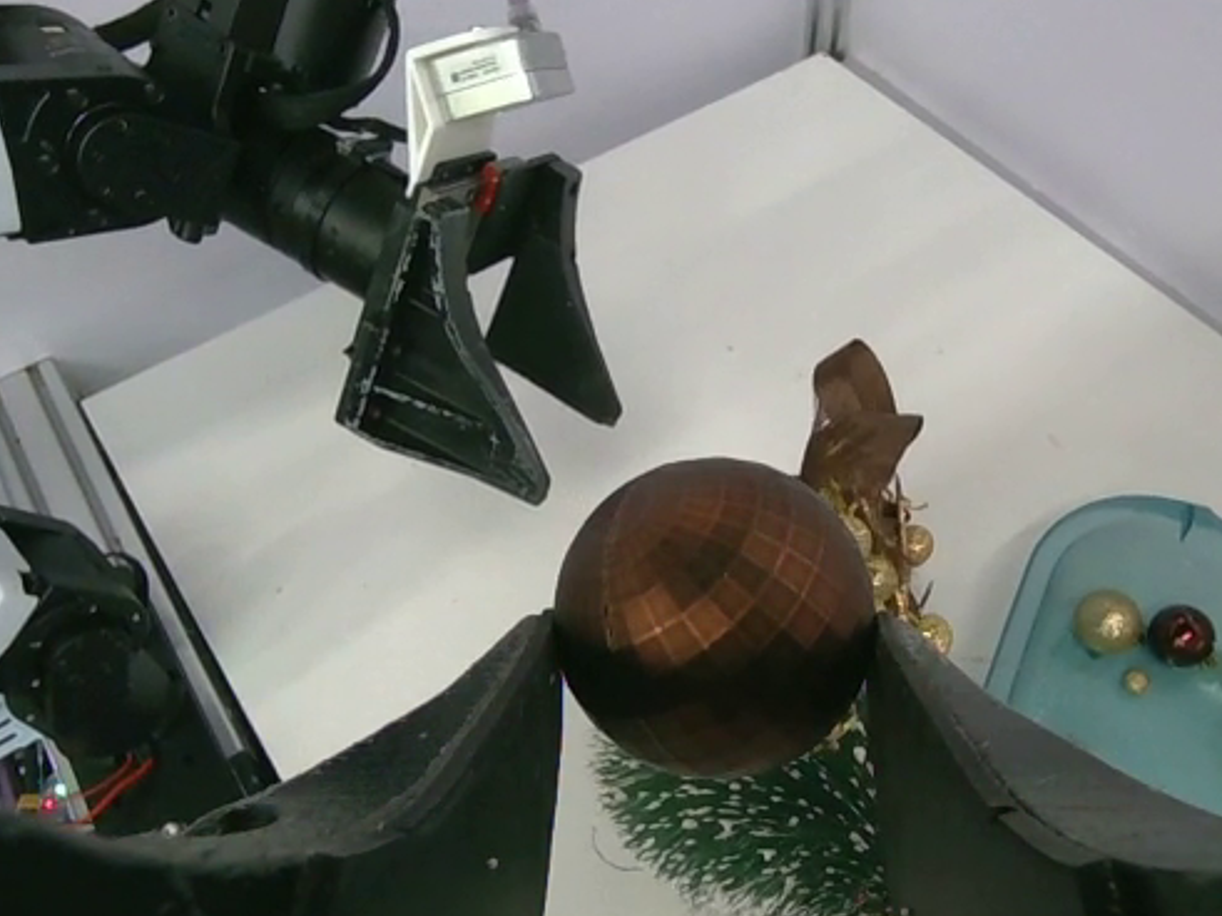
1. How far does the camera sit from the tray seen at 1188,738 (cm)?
About 55.5 centimetres.
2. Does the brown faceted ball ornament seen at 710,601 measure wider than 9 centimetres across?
No.
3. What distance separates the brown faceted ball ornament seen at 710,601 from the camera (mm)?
About 132 millimetres.
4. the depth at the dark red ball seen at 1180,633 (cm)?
About 55.8 centimetres.
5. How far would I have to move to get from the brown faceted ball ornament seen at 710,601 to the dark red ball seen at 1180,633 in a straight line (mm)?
About 504 millimetres.
